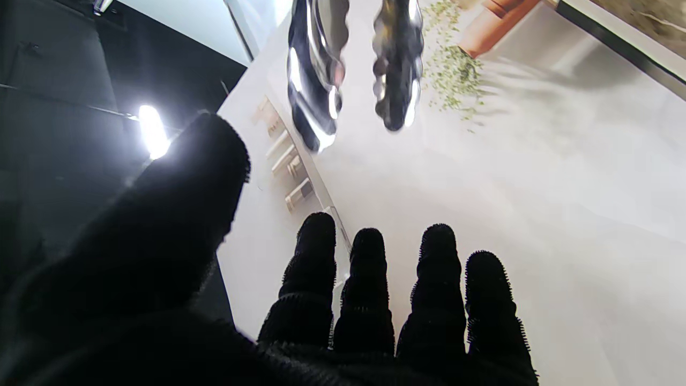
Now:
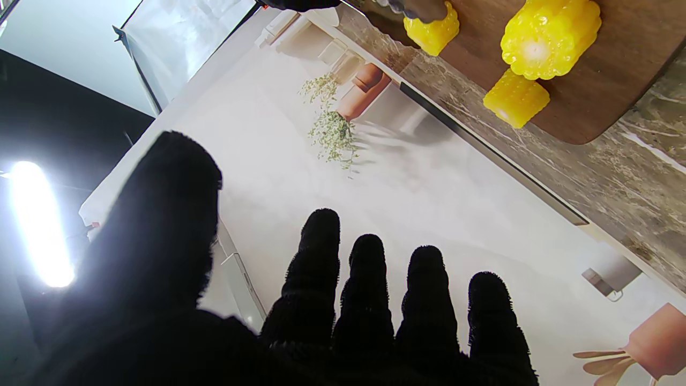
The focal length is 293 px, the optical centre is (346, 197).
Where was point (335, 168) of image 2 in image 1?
[451, 119]
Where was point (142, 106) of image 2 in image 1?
[236, 54]
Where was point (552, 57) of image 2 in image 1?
out of view
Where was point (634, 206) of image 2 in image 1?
out of view
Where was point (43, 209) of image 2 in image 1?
[160, 150]
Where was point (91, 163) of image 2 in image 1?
[194, 110]
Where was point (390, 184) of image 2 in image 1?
[529, 141]
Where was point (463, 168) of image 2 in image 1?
[650, 123]
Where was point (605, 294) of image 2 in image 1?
out of view
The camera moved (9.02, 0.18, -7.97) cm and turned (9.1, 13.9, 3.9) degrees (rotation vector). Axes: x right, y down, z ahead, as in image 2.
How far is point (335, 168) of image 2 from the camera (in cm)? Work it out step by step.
Match in image 1: (451, 119)
Lens distortion: small
Without the rotation = (451, 119) rotated by (-9.1, -13.9, -3.9) degrees = (370, 166)
Shift in x = 370 - 335 = 35 px
Pixels from centre = 370 - 346 = 24 px
Depth = (focal length * move right - pixels from centre * move ahead) / shift = (293 * 9.02 - 24 * (-7.97)) / 35 = (2642.86 - (-191.28)) / 35 = 2834.14 / 35 = 81.0 cm
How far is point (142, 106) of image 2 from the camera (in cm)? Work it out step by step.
Match in image 1: (236, 54)
Lens distortion: small
Without the rotation = (236, 54) rotated by (-9.1, -13.9, -3.9) degrees = (146, 104)
Shift in x = 146 - 142 = 4 px, too small to triangulate
Estimated depth ~ 289.5 cm
